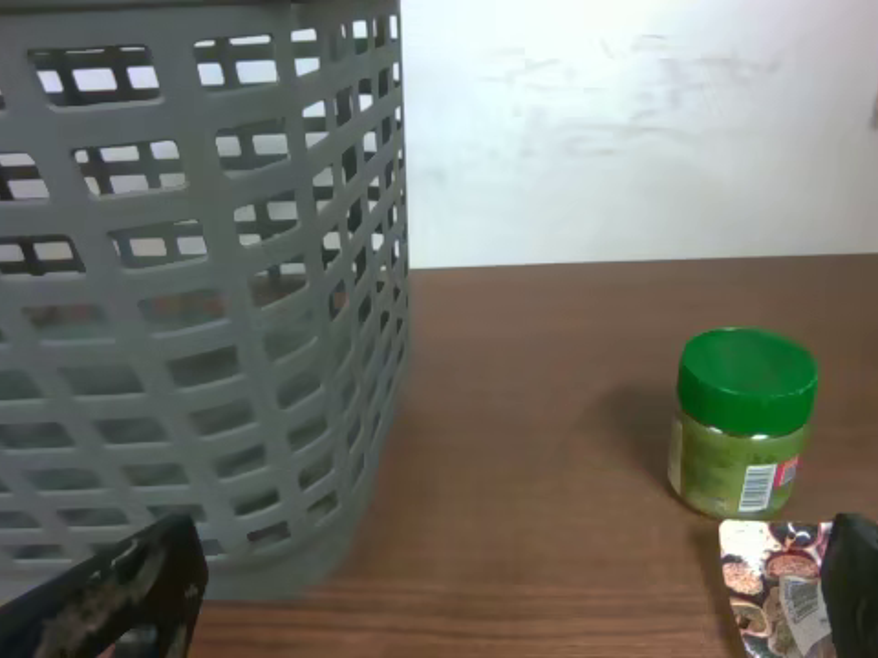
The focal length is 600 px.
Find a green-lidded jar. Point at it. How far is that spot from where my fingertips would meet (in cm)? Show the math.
Where the fingertips would meet: pixel (518, 544), depth ≈ 9.5 cm
Green-lidded jar: pixel (747, 386), depth ≈ 27.5 cm
Forward = object depth - fingertip depth = 27.5 - 9.5 = 18.0 cm
Right of the fingertips ≈ 10.6 cm
Down from the fingertips ≈ -0.7 cm
Straight-line distance = √(forward² + right² + down²) = √(18.0² + 10.6² + (-0.7)²) = 20.9 cm
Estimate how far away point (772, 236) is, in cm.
60.7
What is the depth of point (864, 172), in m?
0.572
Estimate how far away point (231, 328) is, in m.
0.191
